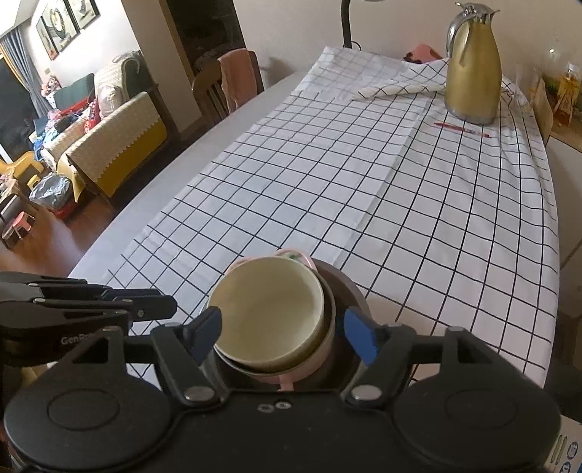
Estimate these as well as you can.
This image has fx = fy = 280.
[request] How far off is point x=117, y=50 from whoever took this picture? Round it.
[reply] 5 feet
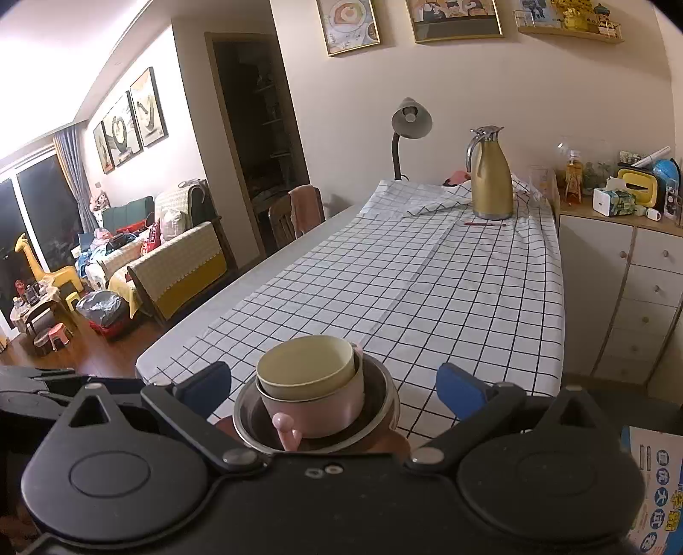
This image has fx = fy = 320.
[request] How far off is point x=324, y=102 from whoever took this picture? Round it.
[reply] 5 feet
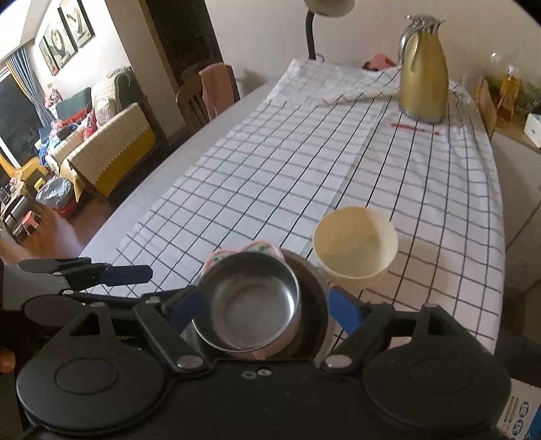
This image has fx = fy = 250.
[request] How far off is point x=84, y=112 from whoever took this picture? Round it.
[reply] 7 feet
